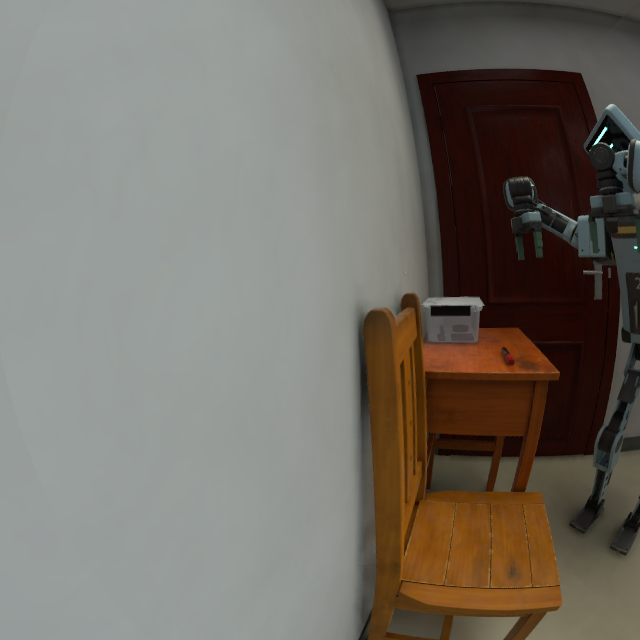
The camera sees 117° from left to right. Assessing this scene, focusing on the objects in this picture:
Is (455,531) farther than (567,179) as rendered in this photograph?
No

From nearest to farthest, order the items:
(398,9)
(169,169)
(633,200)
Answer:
(169,169) → (633,200) → (398,9)

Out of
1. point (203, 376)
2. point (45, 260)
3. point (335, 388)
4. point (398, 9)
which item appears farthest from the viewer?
point (398, 9)

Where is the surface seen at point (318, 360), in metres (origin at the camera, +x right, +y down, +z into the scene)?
(-0.001, 0.039, 0.300)

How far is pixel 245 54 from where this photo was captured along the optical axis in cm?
17.8

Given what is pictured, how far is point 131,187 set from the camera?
0.116 meters

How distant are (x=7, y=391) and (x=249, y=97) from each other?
0.765 feet

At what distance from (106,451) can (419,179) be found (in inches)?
63.00

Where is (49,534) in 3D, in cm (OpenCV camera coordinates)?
(-10.7, 8.4, 6.9)

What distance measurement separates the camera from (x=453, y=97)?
1231 millimetres

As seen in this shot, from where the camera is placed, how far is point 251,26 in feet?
0.586

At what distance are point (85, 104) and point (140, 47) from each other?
53 mm

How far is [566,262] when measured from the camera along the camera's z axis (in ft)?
3.797

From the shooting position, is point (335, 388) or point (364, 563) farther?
point (364, 563)

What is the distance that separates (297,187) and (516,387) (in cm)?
67.6

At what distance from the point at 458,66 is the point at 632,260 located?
134.4 cm

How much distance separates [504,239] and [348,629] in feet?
5.140

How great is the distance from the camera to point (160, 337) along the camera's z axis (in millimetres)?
136

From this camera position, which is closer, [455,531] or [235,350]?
[235,350]

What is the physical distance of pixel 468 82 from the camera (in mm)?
1177

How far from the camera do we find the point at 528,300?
4.161 feet

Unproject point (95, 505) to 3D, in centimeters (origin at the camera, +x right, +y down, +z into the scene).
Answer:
(-9.6, 7.9, 9.3)

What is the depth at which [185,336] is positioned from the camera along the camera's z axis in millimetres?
151
